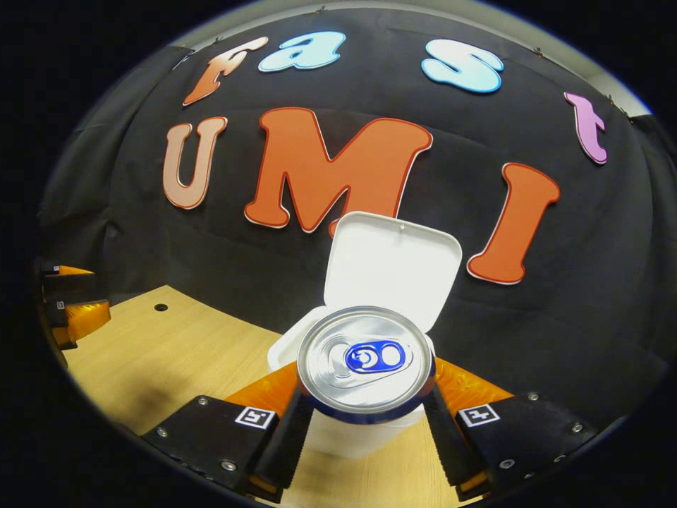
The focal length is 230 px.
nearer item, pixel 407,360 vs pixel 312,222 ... pixel 407,360
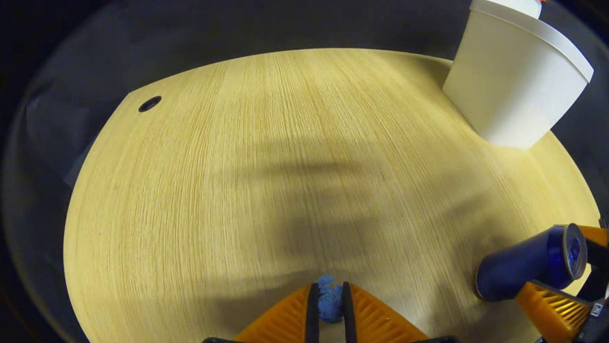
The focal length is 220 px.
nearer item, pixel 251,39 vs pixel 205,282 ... pixel 205,282
